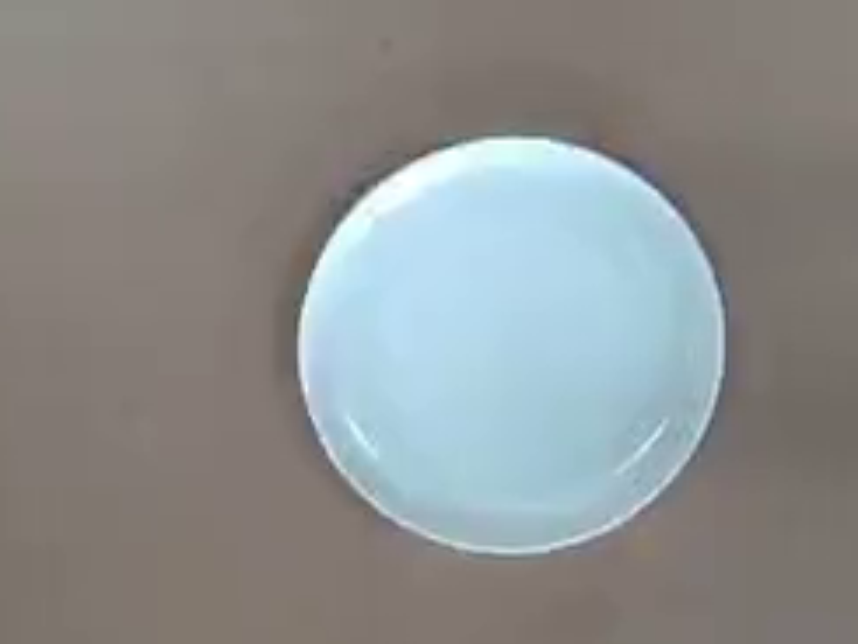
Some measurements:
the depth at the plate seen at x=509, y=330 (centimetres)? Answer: ~59.9cm
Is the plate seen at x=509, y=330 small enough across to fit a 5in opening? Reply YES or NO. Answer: NO
